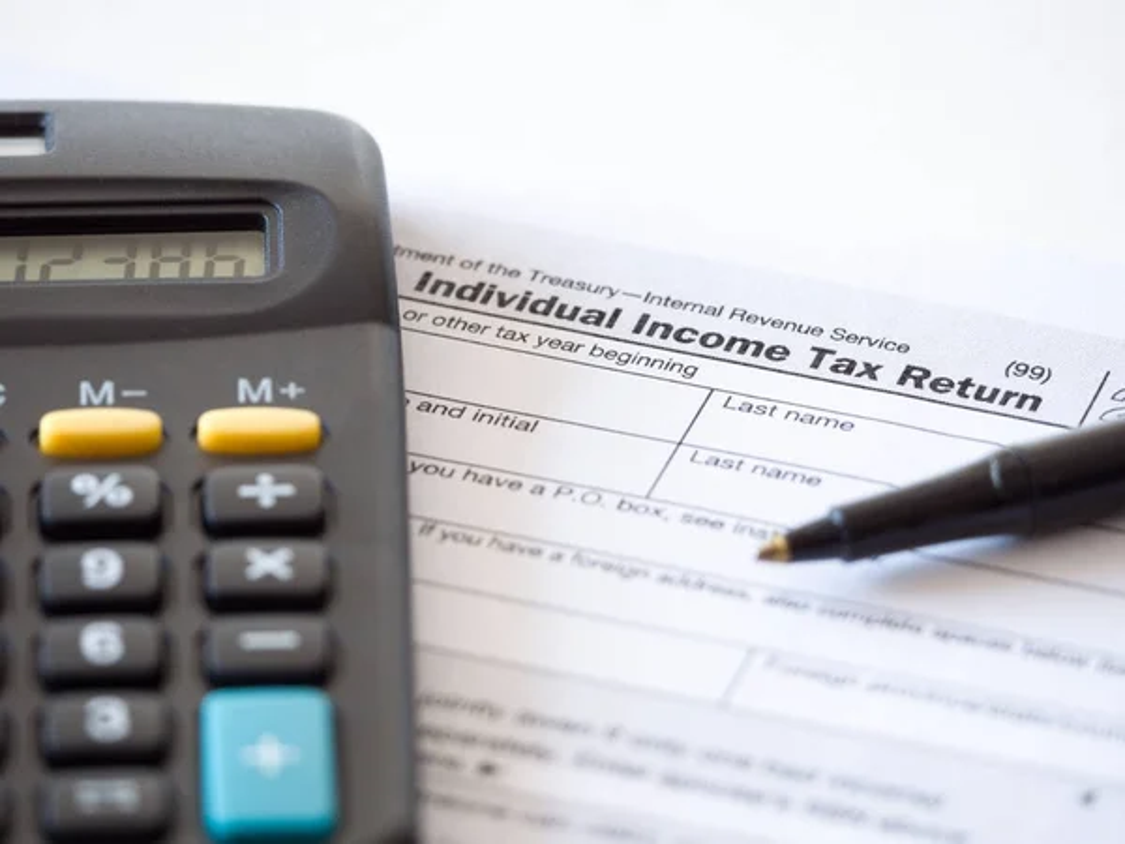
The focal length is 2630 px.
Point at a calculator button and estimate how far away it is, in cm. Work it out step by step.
Pixel: (105, 728)
Opposite edges: (40, 732), (171, 726)
Size in the image = sqrt((171 - 40)^2 + (732 - 726)^2) = 131 px
True size ≈ 1.1 cm
Distance from the camera = focal length * true size / size in the image = 2630 * 1.1 / 131 = 22.1 cm
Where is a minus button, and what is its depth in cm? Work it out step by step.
Pixel: (267, 649)
Opposite edges: (203, 651), (330, 648)
Size in the image = sqrt((330 - 203)^2 + (651 - 648)^2) = 127 px
True size ≈ 1.1 cm
Distance from the camera = focal length * true size / size in the image = 2630 * 1.1 / 127 = 22.8 cm
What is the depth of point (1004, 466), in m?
0.252
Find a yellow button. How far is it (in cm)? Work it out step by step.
Pixel: (100, 432)
Opposite edges: (40, 434), (162, 430)
Size in the image = sqrt((162 - 40)^2 + (434 - 430)^2) = 122 px
True size ≈ 1.1 cm
Distance from the camera = focal length * true size / size in the image = 2630 * 1.1 / 122 = 23.7 cm
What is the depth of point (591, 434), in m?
0.266
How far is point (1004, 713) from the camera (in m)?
0.238
